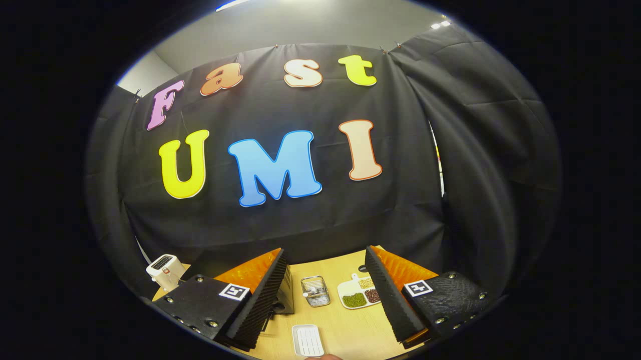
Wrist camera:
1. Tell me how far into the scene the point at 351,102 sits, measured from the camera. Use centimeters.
63.5 centimeters
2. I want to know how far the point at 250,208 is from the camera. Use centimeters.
56.9 centimeters
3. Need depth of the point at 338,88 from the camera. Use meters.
0.617 meters
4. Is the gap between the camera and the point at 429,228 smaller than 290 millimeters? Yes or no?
no
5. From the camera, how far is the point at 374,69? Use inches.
25.2 inches
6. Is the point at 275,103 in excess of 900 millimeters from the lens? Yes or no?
no
